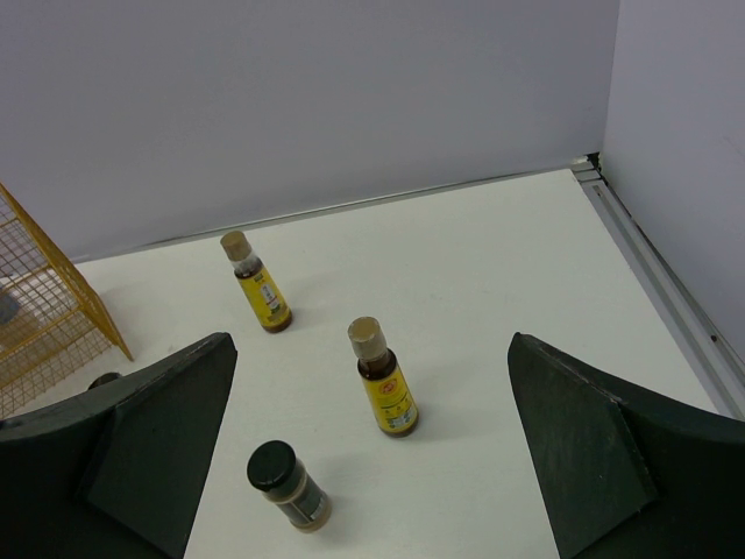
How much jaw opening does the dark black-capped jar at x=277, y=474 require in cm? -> 3.3cm
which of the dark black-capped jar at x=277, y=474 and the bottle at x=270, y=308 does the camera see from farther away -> the bottle
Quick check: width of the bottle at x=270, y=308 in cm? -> 3.7cm
